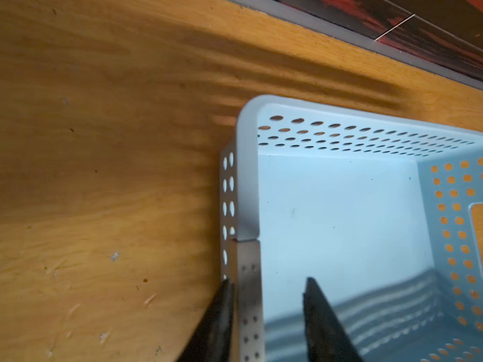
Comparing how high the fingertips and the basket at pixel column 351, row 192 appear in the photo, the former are lower.
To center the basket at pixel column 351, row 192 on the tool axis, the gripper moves 96 mm to the right and 55 mm down.
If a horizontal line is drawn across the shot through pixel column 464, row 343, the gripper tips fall above it.
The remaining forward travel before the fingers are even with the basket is 141 mm.
